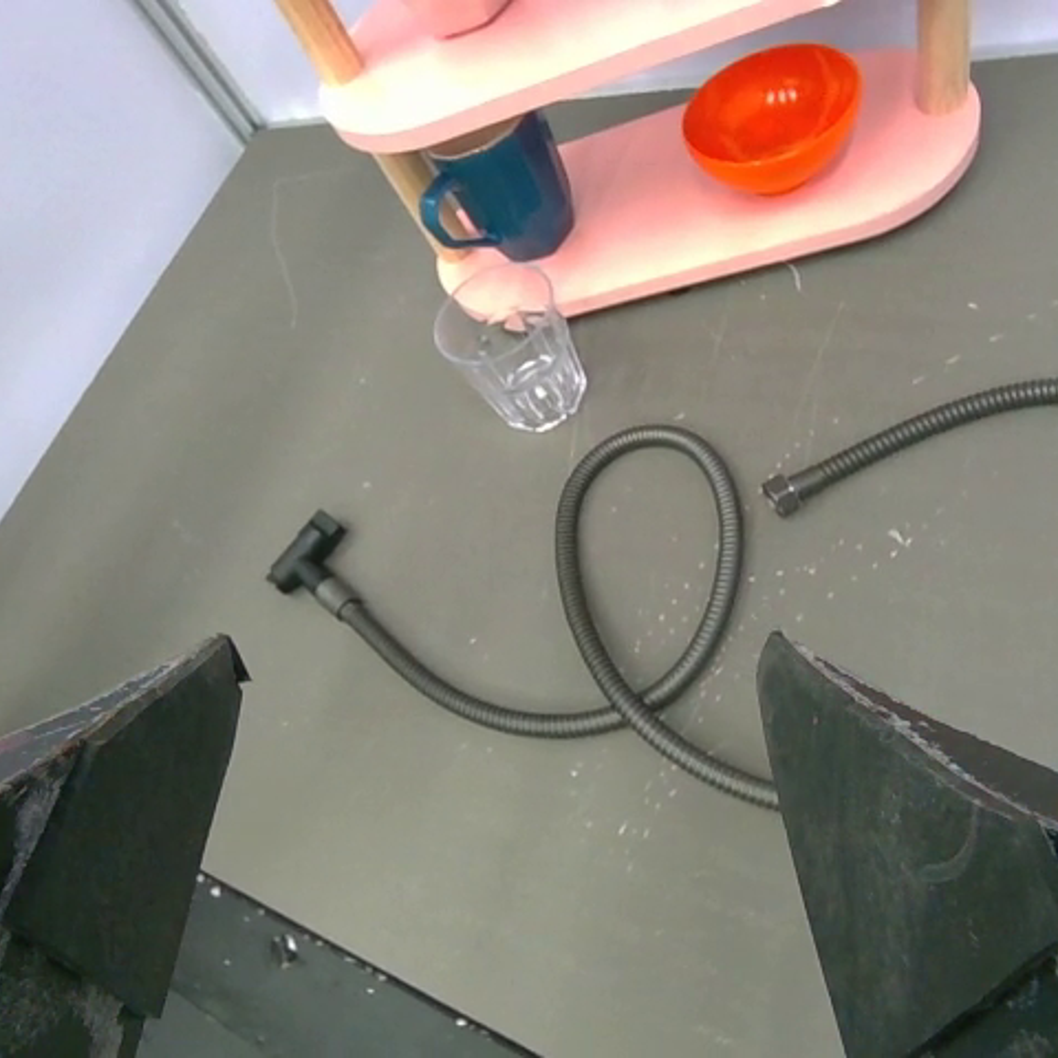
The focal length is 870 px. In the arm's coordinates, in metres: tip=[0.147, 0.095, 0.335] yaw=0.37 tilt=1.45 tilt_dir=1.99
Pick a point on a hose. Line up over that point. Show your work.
Hose: pixel (479, 706)
Spot straight below the gripper: (772, 928)
Error right in the picture ≈ -0.152 m
Error up in the picture ≈ 0.132 m
Picture right, in the arm's axes = (cos(yaw), sin(yaw)) = (cos(0.37), sin(0.37)) = (0.932, 0.362)
Picture up, in the arm's axes = (-sin(yaw), cos(yaw)) = (-0.362, 0.932)
Move = error right × picture right + error up × picture up = -0.152 × (0.932, 0.362) + 0.132 × (-0.362, 0.932) = (-0.189, 0.068) m
Goal = tip + move = (0.147, 0.095) + (-0.189, 0.068) = (-0.042, 0.163) m
Distance to move = √((-0.189)² + 0.068²) = 0.201 m
Lined up before moving (within 0.02 m)? 0.201 ≥ 0.02, so no
